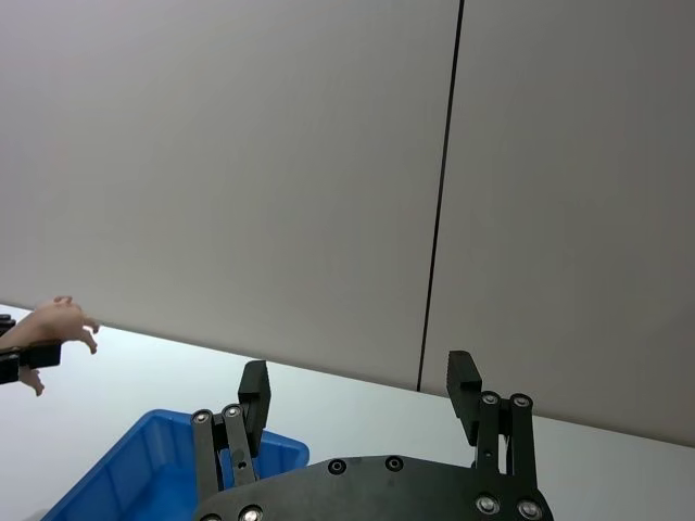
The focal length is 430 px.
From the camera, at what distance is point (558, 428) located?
527 millimetres

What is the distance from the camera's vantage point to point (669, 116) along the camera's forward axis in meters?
0.393

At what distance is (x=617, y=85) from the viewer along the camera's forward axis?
396mm

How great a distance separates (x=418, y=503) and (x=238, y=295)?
536 mm

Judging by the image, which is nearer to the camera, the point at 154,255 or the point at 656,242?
the point at 656,242

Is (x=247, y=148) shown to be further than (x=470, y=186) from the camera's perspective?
Yes

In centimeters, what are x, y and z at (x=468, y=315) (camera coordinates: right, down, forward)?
(15.2, 6.7, 52.8)

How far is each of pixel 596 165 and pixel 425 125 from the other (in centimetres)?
17.7

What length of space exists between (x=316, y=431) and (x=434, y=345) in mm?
184

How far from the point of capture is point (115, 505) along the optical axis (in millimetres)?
388

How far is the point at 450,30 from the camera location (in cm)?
42.3

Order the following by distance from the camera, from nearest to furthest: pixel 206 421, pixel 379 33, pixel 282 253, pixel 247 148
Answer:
pixel 206 421 < pixel 379 33 < pixel 247 148 < pixel 282 253

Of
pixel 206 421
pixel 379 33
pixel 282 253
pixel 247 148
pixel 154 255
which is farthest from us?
pixel 154 255

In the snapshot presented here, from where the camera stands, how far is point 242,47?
48.2 centimetres

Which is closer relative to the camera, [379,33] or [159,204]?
[379,33]

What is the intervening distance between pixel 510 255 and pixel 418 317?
0.138 m

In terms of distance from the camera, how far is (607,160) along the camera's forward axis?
16.59 inches

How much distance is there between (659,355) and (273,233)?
0.478m

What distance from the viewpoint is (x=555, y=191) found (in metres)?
0.447

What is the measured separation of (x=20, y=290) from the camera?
0.726 metres

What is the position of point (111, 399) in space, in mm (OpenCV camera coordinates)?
(-303, 180, 549)

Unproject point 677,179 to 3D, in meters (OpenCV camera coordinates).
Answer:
(0.321, -0.079, 0.409)

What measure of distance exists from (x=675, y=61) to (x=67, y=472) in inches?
28.41
